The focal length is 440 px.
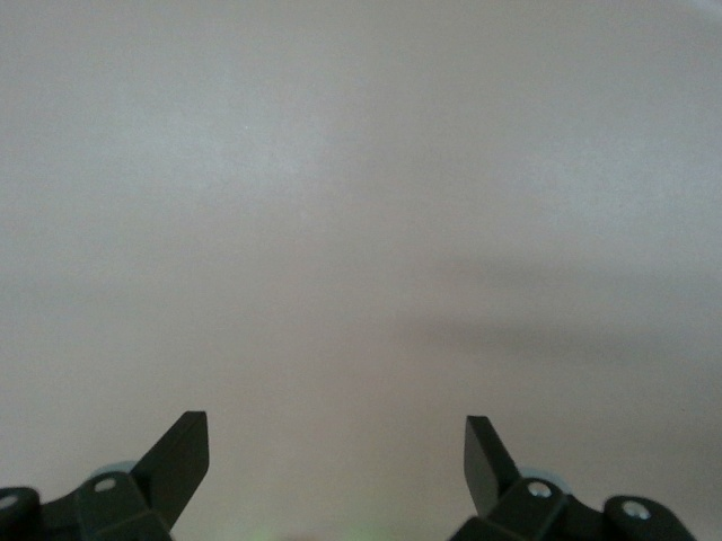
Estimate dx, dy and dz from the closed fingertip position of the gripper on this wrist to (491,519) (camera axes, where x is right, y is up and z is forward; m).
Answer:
(0.037, 0.010, -0.072)

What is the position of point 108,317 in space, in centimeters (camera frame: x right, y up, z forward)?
(-37.0, -6.1, 62.9)

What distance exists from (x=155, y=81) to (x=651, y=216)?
2.272 ft

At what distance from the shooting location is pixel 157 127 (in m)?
0.586

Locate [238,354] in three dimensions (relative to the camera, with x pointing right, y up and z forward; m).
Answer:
(-0.183, -0.115, 0.633)

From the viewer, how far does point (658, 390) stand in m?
0.628

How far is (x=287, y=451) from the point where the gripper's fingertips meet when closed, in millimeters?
542

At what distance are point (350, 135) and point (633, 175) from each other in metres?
0.384

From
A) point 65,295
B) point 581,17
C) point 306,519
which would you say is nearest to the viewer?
point 581,17

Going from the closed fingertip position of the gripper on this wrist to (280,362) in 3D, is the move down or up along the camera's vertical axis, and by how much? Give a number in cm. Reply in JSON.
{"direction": "down", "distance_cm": 6.4}

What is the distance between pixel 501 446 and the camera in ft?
0.415

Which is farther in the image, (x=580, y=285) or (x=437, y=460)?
(x=437, y=460)

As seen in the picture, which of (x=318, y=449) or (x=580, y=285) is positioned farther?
(x=318, y=449)

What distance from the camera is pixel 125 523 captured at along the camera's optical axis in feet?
0.287

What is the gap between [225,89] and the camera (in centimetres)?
57.6

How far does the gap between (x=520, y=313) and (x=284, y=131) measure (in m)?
0.411

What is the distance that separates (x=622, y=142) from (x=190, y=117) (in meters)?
0.577

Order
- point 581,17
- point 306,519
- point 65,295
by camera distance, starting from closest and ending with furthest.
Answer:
1. point 581,17
2. point 65,295
3. point 306,519

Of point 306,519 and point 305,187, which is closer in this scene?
point 305,187

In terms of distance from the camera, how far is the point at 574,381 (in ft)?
2.061

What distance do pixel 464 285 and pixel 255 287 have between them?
29.3cm

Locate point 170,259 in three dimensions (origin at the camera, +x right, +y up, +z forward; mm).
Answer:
(-273, 22, 614)

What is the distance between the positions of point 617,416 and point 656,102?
17.31 inches

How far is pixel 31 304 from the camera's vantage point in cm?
62.7

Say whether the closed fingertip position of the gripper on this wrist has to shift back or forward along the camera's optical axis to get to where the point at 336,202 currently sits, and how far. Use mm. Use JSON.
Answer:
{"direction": "forward", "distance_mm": 432}

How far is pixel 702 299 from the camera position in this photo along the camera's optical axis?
0.607 metres

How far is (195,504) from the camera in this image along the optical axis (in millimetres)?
673
